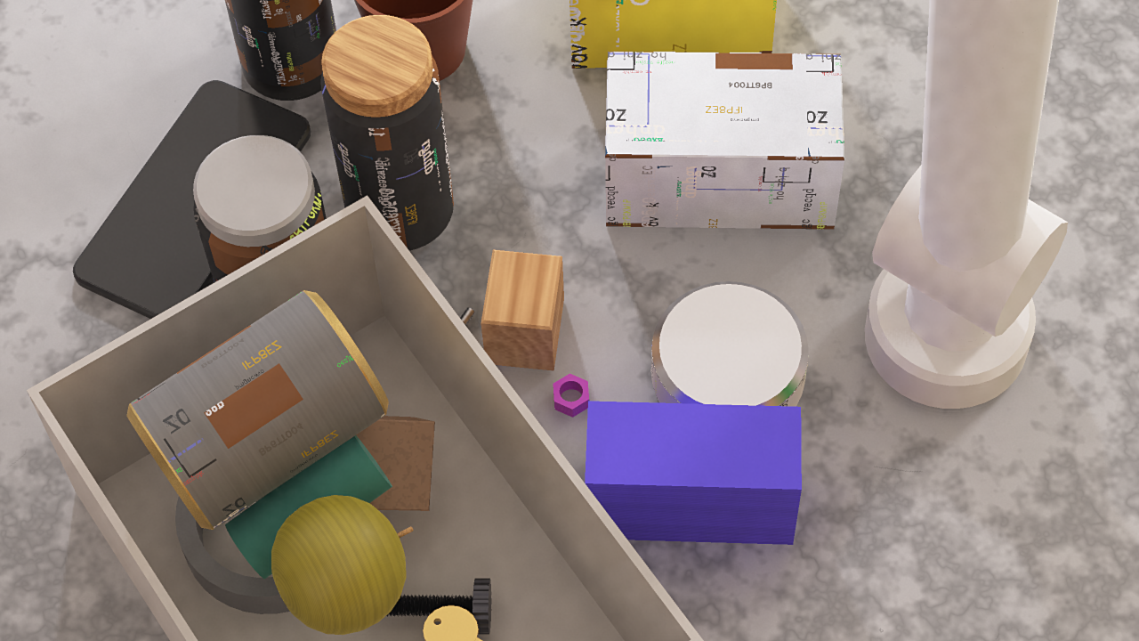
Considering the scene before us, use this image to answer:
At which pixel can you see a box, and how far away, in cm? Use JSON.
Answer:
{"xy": [723, 140], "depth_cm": 128.9}

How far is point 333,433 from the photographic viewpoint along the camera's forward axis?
1144 millimetres

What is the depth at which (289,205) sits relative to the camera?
4.008ft

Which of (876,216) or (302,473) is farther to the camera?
(876,216)

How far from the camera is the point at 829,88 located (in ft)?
4.279

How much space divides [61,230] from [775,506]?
451 mm

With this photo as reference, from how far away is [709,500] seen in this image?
120.9cm

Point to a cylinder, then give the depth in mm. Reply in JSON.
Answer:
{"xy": [302, 489], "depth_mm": 1166}

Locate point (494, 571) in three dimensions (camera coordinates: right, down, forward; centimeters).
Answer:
(-4.0, 13.3, 124.7)

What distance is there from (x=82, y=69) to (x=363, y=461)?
38.3 cm

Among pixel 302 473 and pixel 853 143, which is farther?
pixel 853 143

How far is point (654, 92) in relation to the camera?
1.306 metres

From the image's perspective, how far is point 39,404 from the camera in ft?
3.834

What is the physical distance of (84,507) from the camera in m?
1.273

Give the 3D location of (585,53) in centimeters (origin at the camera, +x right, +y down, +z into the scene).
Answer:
(1.0, -15.8, 139.3)

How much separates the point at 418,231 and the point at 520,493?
0.168 meters

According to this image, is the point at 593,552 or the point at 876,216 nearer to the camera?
the point at 593,552

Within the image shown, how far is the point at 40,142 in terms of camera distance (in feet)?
4.555

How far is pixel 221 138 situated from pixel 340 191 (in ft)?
0.257
